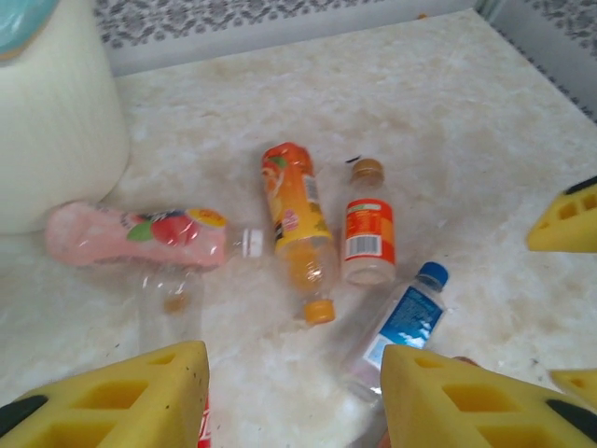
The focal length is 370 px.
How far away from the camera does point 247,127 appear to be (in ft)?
1.679

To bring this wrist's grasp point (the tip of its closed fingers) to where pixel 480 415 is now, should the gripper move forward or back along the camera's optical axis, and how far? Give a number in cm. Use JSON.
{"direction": "back", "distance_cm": 3.4}

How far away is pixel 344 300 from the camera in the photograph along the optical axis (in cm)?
40.6

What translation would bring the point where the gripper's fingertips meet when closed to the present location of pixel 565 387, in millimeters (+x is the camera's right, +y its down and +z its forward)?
(130, 43, 80)

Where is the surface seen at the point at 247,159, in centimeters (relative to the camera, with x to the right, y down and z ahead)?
(-5.9, -9.0, 48.5)

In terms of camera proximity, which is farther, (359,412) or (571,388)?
(359,412)

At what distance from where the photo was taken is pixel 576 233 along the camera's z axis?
213mm

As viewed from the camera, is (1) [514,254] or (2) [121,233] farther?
(1) [514,254]

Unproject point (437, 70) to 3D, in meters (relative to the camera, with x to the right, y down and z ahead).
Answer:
(0.250, -0.269, 0.625)

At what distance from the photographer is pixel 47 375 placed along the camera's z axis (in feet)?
1.105

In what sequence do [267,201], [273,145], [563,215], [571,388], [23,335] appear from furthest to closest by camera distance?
[273,145] → [267,201] → [23,335] → [563,215] → [571,388]

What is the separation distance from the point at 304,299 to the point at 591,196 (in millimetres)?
247

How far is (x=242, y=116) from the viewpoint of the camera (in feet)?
1.707

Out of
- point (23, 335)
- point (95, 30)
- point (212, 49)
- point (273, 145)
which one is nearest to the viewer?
point (95, 30)

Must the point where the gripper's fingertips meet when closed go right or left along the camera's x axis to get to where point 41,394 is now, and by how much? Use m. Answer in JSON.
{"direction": "left", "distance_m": 0.046}

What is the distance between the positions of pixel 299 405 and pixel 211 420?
83 millimetres

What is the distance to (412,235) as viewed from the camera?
1.502 ft

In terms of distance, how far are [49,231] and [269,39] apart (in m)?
0.450

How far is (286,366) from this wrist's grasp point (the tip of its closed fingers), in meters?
0.292

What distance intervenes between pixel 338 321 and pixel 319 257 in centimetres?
7.8

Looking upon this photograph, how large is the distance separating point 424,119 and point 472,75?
161 mm

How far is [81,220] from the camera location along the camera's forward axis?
347mm

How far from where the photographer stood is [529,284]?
0.443 meters

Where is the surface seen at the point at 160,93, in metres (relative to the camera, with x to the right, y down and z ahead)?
(-0.188, -0.191, 0.523)

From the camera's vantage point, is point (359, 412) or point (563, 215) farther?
point (359, 412)

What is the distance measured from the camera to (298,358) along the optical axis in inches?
14.61

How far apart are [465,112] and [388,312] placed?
395 millimetres
